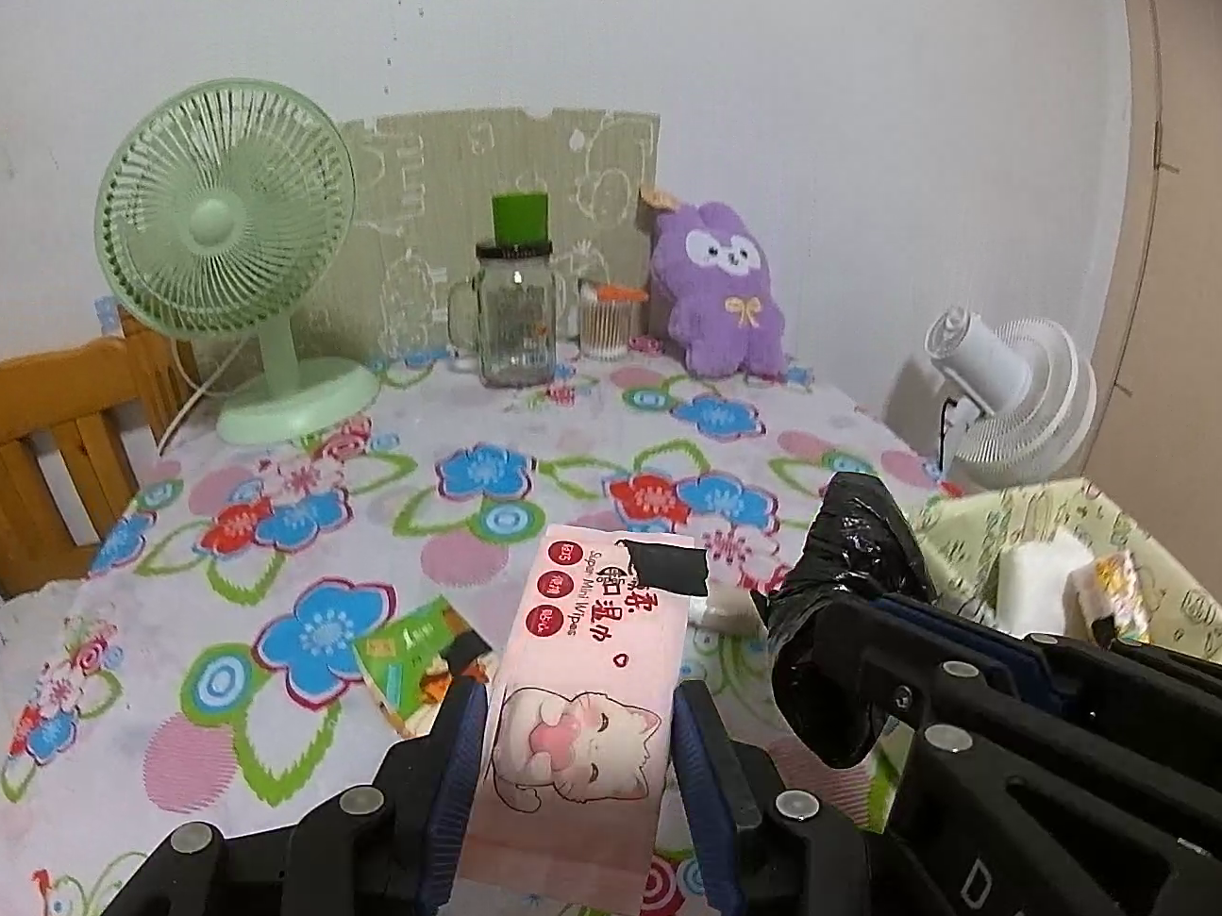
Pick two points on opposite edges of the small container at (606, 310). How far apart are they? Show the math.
Real size ≈ 6.2 cm
Edge pixels: (578, 317), (634, 327)
Apparent size = √((634 - 578)² + (327 - 317)²) = 57 px
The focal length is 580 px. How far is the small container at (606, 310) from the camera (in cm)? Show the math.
Depth = focal length · real size / apparent size = 580 · 6.2 / 57 = 63.1 cm
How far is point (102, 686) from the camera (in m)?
0.253
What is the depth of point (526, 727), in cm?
11.8
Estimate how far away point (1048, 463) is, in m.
0.604
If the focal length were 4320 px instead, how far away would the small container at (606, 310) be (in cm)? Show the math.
Depth = focal length · real size / apparent size = 4320 · 6.2 / 57 = 469.9 cm
